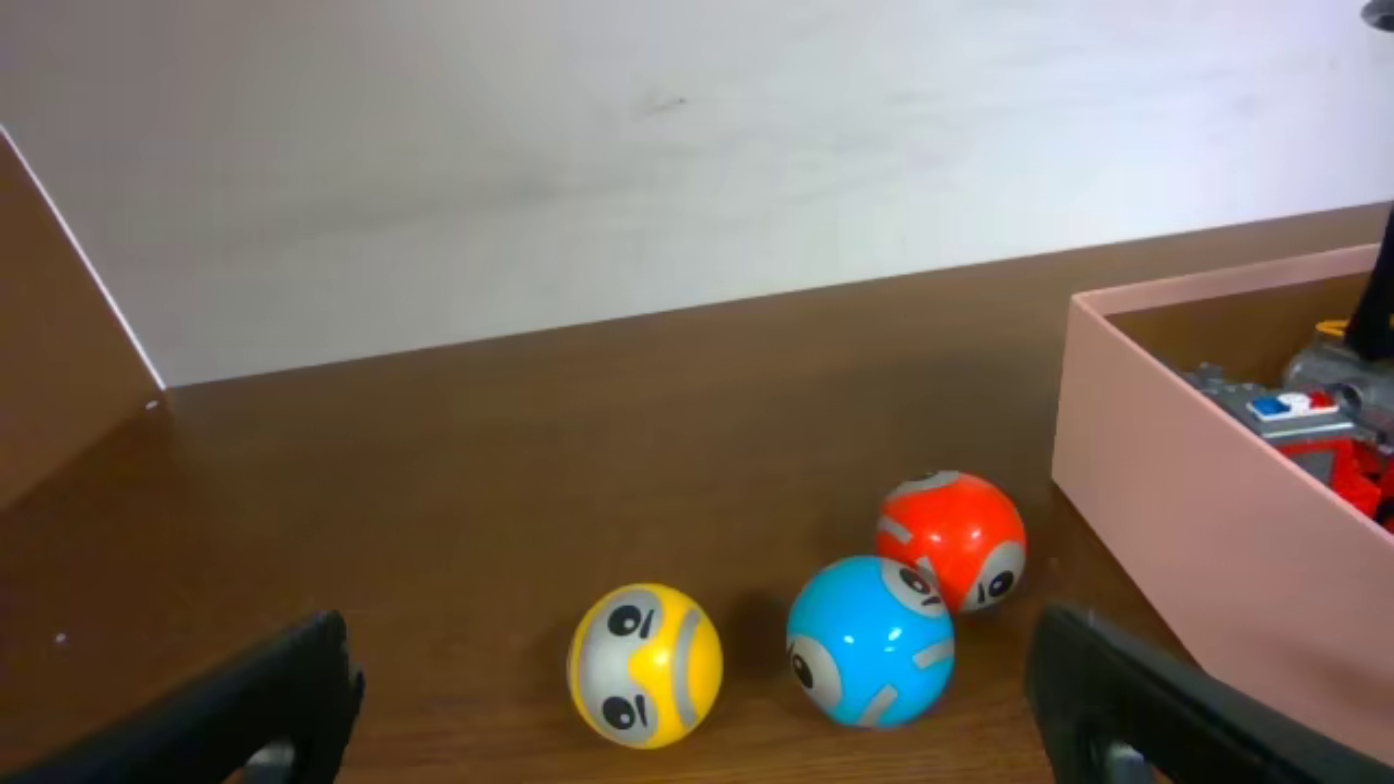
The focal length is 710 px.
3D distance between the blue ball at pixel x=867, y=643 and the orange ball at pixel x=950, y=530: 64 millimetres
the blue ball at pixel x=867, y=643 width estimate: 56 millimetres
